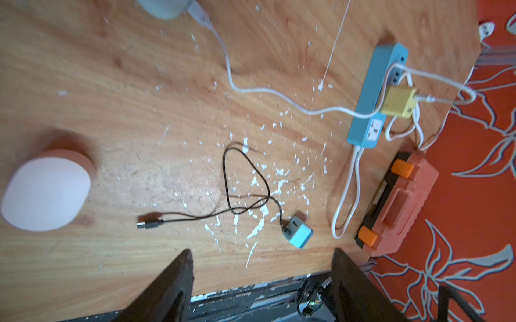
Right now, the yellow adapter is 0.30 m from the gripper tips.
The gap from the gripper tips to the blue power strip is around 0.34 m.
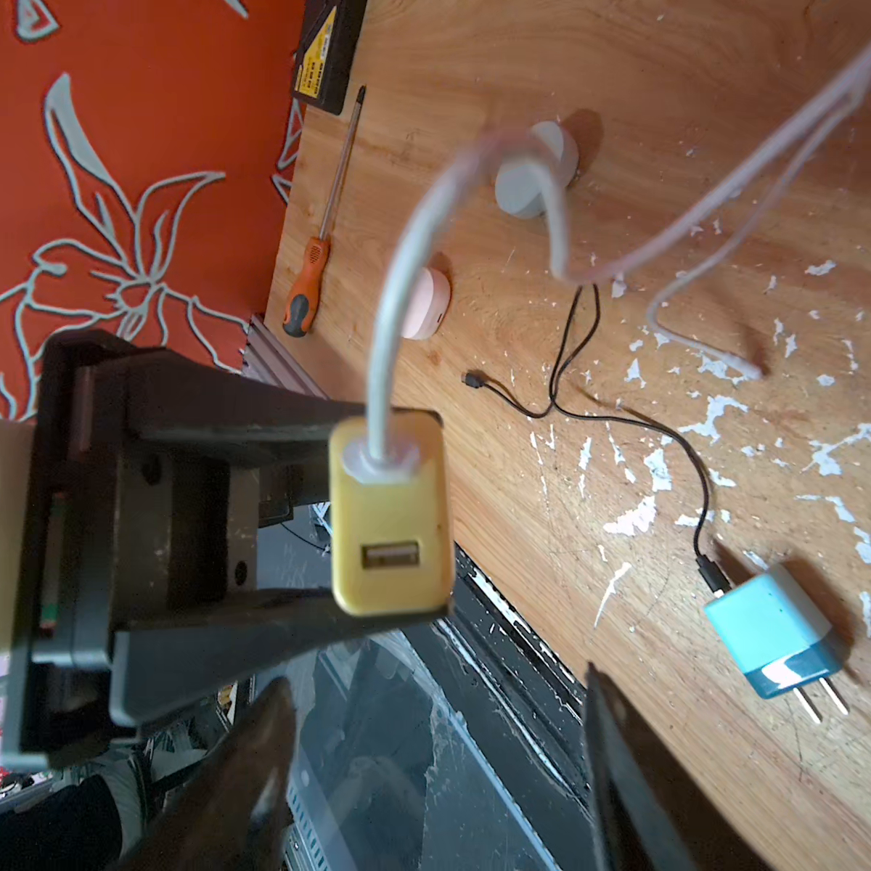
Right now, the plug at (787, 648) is 0.21 m from the gripper tips.
